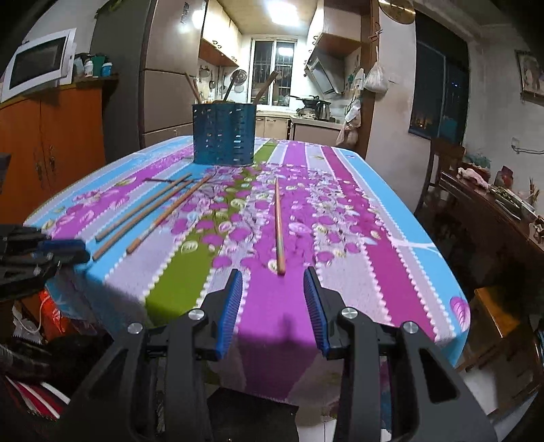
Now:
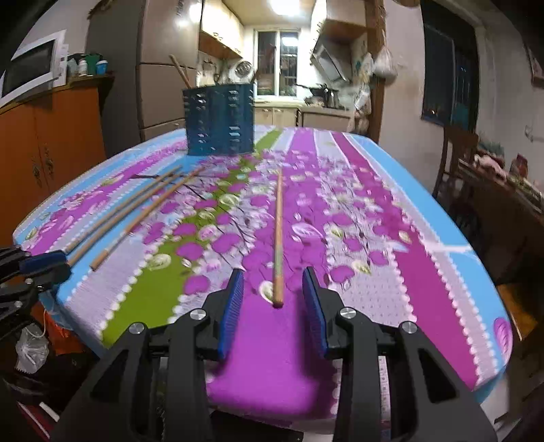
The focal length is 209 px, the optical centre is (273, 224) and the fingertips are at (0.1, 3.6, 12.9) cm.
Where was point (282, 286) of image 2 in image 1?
[283, 262]
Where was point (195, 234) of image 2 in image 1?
[214, 228]
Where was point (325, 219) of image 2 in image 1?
[313, 220]
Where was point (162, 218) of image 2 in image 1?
[184, 215]
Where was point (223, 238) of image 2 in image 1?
[237, 231]
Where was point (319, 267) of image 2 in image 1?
[309, 252]
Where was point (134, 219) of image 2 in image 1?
[159, 215]
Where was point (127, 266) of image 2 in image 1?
[161, 250]
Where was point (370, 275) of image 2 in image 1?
[346, 259]
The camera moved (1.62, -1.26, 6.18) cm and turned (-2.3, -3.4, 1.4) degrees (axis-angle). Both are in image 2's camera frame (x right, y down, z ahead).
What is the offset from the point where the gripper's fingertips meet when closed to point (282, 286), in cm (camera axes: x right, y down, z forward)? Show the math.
Match in image 1: (283, 262)
Lens distortion: small
Without the rotation = (283, 262) rotated by (2.3, 3.4, -1.4) degrees = (296, 253)
Shift in y = 253 - 286 = -33 px
Pixels from centre = 253 - 224 = 29 px
Depth = (focal length * move down - pixels from centre * move ahead) / shift = (209 * (-1.26) - 29 * 6.18) / (-33) = (-263.34 - 179.22) / (-33) = -442.56 / (-33) = 13.4 cm
Right of the camera = (x - centre x) * depth / focal length = (282 - 273) * 13.4 / 209 = 0.6 cm
Down from the camera = (y - centre y) * depth / focal length = (286 - 224) * 13.4 / 209 = 4.0 cm
From the fingertips = (right, down, depth) - fingertips = (0.6, 4.0, 13.4) - (0.1, 3.6, 12.9) = (0.5, 0.4, 0.5) cm
Would closing now pinch that exact spot? yes
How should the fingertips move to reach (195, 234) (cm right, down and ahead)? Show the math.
Match in image 1: (214, 228)
Lens distortion: too large to triangulate
Estimated depth: about 17.7 cm
Right of the camera: about -7.0 cm
Down from the camera: about 0.9 cm
From the fingertips = (right, down, depth) - fingertips = (-7.0, 0.9, 17.7) - (0.1, 3.6, 12.9) = (-7.1, -2.7, 4.8) cm
Would closing now pinch that exact spot? no
